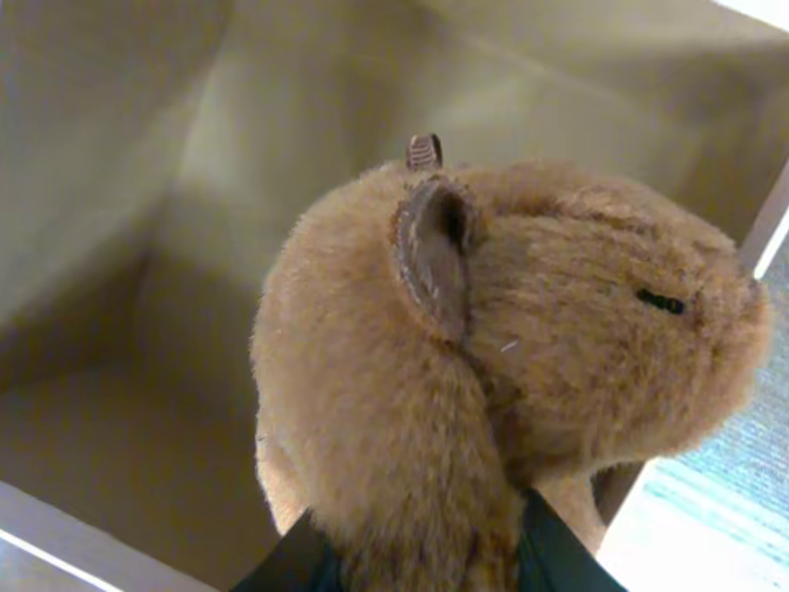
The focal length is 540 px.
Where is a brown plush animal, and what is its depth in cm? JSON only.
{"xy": [510, 337], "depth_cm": 7.2}
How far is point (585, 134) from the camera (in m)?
0.202
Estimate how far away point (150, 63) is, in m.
0.184
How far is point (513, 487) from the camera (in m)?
0.077
